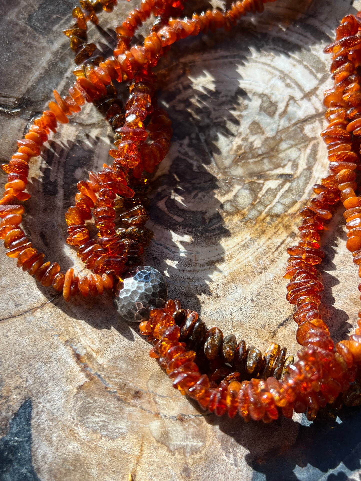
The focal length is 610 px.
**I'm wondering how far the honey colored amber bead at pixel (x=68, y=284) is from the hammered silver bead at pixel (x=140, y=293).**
About 2.1 cm apart.

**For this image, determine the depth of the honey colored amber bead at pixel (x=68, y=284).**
The honey colored amber bead at pixel (x=68, y=284) sits about 17.8 cm away.

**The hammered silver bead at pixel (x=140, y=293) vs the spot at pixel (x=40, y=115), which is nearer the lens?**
The hammered silver bead at pixel (x=140, y=293), it seems.

